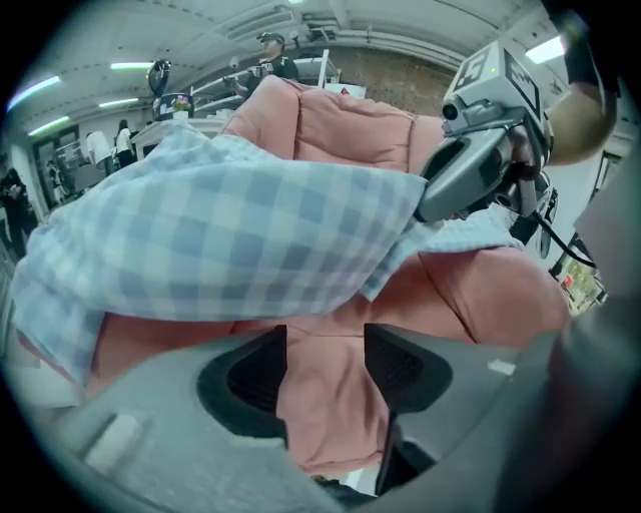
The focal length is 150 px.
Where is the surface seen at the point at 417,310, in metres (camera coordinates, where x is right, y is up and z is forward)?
(0.182, -0.116, 0.258)

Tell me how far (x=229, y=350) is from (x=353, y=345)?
0.745 ft

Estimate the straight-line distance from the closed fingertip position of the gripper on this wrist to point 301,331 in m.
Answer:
0.138

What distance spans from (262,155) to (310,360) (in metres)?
0.337

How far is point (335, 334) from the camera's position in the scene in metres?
0.234

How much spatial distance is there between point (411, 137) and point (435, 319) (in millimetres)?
535

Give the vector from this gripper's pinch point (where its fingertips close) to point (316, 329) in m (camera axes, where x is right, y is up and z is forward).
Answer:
(-0.020, -0.077, 0.125)

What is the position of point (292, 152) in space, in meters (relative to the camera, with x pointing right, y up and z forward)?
(-0.084, 0.264, 0.360)

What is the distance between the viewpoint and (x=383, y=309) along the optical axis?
0.927ft

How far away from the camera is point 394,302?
0.286m

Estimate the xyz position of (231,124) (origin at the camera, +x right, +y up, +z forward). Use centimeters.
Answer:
(-18.7, 25.6, 22.4)

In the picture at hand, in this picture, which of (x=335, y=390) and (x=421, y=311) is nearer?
(x=335, y=390)

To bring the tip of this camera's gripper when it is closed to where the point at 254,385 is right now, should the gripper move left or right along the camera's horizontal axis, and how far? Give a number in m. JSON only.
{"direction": "left", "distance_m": 0.033}

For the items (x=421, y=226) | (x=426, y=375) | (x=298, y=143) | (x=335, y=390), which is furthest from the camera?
(x=298, y=143)

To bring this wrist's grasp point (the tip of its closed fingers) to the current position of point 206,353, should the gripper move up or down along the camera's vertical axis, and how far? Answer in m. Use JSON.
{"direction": "up", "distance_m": 0.022}

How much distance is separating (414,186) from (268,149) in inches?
12.57

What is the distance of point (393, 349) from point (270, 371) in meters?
0.050

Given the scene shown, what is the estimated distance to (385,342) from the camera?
0.051 m

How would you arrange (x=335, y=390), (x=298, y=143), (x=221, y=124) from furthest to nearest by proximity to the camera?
1. (x=298, y=143)
2. (x=221, y=124)
3. (x=335, y=390)

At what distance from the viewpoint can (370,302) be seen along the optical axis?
0.977 feet

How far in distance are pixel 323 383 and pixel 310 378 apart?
17 mm

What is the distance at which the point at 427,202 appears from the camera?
110 mm

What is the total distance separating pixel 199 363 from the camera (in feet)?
0.094

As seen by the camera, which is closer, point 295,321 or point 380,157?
point 295,321

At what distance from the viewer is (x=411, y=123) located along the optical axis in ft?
1.259

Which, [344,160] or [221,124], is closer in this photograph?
[221,124]

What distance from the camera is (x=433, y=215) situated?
4.49 inches
